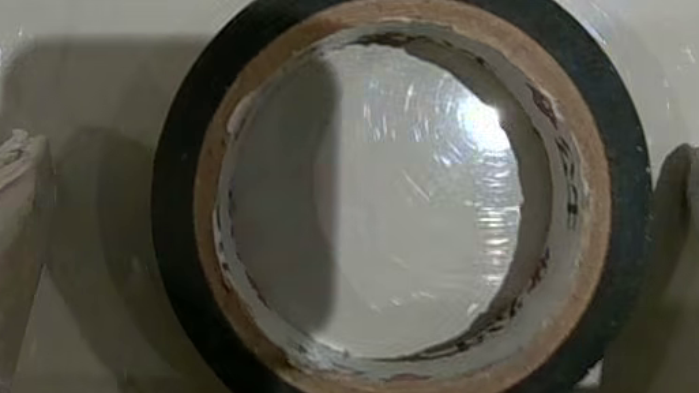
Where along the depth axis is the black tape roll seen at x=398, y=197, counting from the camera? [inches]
12.4
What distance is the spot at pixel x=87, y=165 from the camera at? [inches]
12.3
